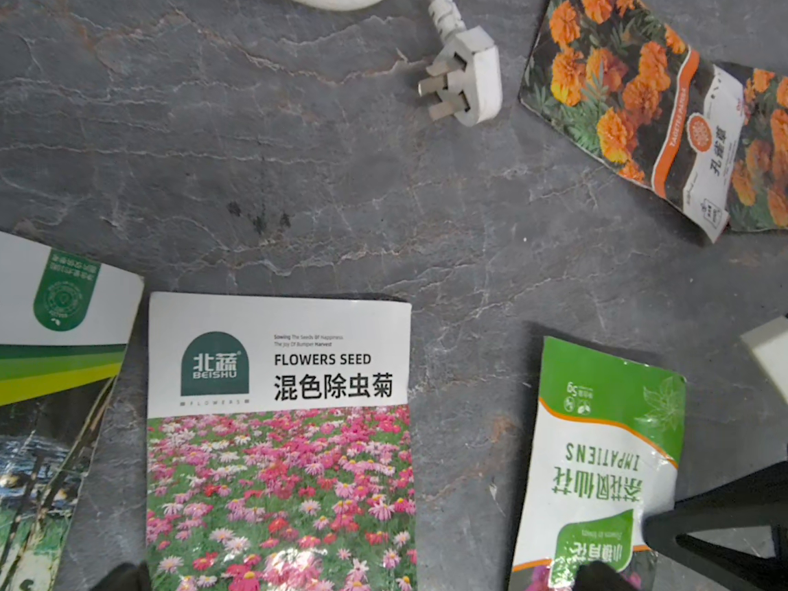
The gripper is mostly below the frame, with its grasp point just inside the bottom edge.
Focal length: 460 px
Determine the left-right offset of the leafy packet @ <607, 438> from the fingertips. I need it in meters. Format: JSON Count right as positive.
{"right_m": 0.136}

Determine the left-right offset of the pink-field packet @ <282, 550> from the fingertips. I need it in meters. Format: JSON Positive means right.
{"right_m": -0.030}

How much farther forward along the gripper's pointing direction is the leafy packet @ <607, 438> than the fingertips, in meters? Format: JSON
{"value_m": 0.133}

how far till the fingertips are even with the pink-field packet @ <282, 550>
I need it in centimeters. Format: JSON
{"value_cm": 6.1}

